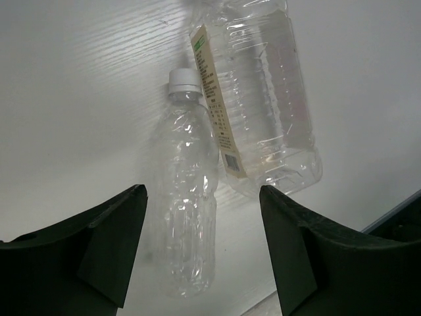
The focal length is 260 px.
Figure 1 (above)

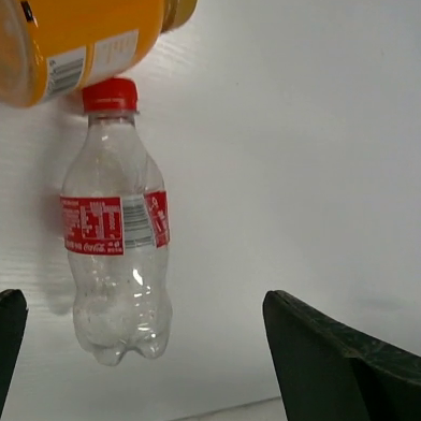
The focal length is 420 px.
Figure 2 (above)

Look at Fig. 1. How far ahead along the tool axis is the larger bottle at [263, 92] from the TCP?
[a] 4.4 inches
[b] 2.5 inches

[a] 4.4 inches

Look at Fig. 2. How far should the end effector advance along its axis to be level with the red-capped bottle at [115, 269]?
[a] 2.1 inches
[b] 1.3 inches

[a] 2.1 inches

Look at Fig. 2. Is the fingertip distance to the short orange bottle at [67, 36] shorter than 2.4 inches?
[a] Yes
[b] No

[b] No

